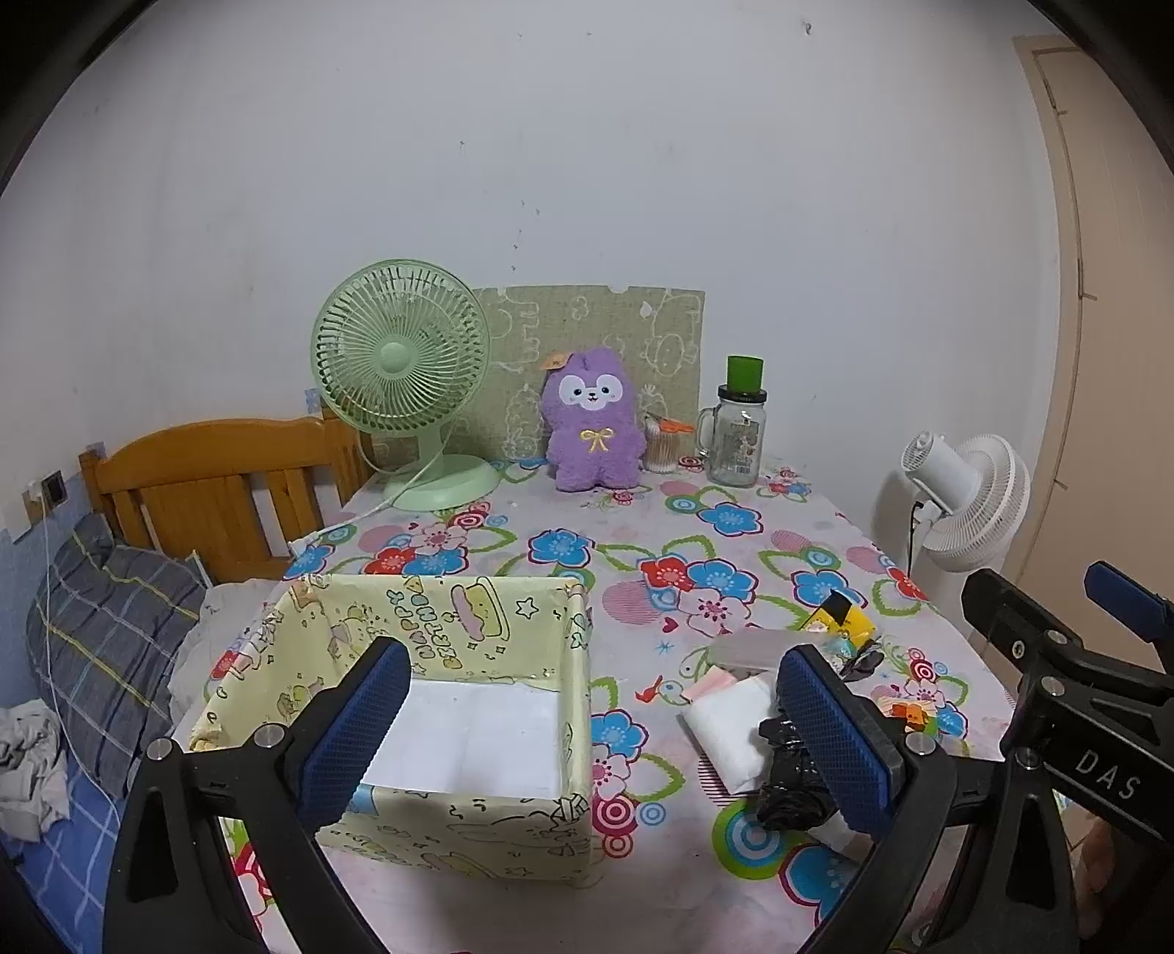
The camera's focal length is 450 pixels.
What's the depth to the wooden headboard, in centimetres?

66.8 centimetres

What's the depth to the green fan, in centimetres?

46.5 centimetres

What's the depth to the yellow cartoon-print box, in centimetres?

26.3 centimetres

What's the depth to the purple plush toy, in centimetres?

61.3 centimetres

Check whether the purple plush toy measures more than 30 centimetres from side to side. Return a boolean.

false

